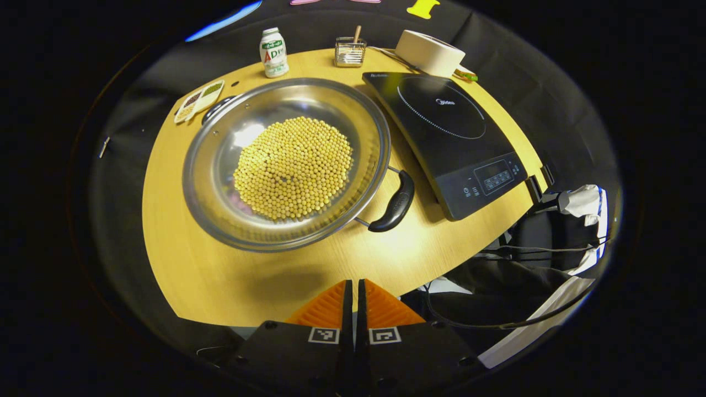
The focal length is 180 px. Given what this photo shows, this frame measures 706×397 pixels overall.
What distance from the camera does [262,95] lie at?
20.0 cm

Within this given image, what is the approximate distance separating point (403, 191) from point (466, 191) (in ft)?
0.361

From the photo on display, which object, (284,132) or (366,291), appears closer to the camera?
(366,291)

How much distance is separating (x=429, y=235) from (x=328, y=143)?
8.69 inches

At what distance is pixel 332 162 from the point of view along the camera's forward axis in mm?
246

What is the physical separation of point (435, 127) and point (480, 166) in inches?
3.97

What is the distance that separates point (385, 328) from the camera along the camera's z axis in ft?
0.210

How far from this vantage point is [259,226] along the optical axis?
0.667 feet

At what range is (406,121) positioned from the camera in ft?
0.770

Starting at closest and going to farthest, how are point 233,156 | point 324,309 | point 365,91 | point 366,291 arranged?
point 324,309, point 366,291, point 233,156, point 365,91

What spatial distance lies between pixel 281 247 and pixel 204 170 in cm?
17.8

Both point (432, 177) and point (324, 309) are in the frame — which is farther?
point (432, 177)

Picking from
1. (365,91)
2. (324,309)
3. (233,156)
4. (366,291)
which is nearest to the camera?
(324,309)

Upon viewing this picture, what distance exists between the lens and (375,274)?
0.735ft

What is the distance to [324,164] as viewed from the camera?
9.62 inches

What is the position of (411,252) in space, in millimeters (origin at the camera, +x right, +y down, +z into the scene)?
(85, 83, 236)

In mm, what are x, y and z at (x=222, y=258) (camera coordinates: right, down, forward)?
(-202, 100, 207)

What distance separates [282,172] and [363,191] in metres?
0.124

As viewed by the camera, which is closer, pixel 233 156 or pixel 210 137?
pixel 210 137

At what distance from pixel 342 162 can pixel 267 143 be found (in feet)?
0.412

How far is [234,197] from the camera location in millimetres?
211

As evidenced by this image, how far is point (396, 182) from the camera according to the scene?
0.863 feet

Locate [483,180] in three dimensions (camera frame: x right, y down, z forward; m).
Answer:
(0.202, -0.037, 0.216)
